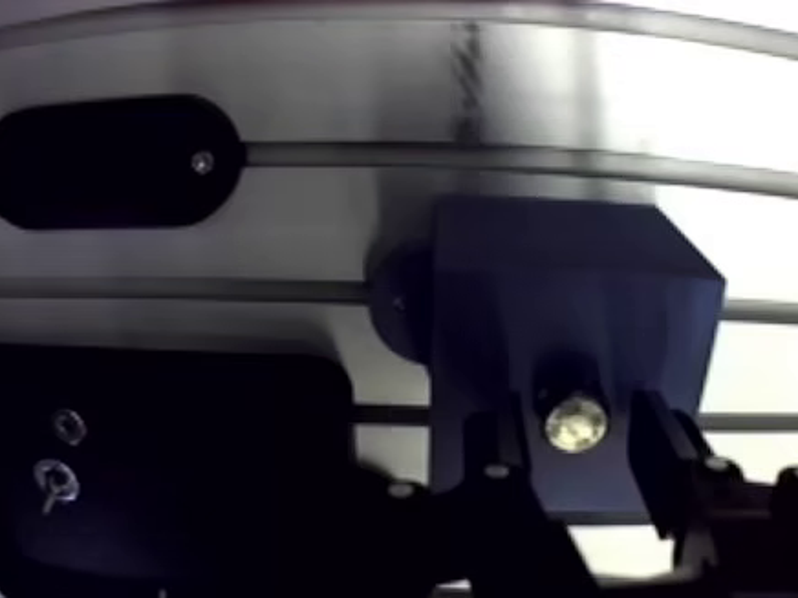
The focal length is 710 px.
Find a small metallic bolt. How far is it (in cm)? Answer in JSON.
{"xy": [575, 423], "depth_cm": 17.6}
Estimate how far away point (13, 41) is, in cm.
20.1
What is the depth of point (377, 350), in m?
0.257
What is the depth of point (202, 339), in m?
0.254
